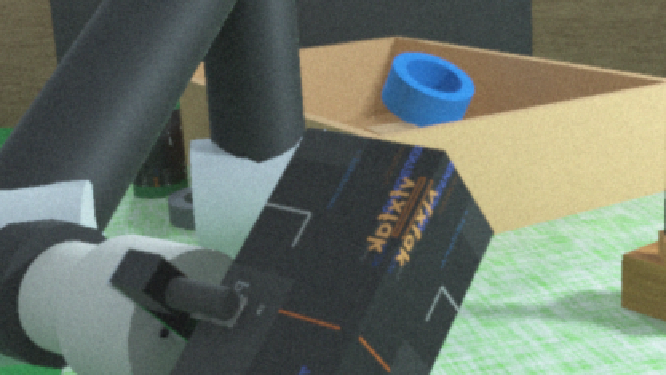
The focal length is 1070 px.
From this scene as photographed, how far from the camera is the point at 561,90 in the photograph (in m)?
1.33

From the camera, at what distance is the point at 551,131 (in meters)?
1.08

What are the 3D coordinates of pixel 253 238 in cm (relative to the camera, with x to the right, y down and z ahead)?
(-3.5, 2.2, 47.0)

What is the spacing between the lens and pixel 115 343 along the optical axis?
1.611 ft

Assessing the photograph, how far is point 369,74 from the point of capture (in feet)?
5.41

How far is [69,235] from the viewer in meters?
0.59

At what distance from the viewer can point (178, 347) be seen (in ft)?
1.66

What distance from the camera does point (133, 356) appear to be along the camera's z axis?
48.8 centimetres

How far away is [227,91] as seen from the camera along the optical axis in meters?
0.86

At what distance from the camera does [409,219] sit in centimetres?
43.8

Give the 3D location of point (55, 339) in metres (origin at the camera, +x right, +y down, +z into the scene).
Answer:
(-0.141, 0.077, 0.549)

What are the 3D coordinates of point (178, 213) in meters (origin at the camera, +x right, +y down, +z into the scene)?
(-0.167, 0.028, 1.162)
